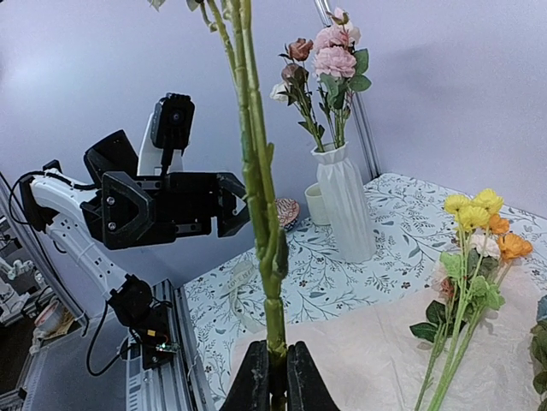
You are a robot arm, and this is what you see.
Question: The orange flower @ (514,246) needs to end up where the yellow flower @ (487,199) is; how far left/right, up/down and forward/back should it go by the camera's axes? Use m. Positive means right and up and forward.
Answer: (-0.008, 0.081, 0.069)

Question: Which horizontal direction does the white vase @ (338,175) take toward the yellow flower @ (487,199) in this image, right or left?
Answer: right

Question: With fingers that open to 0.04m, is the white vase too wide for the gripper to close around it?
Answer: Yes

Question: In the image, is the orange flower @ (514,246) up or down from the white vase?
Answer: down

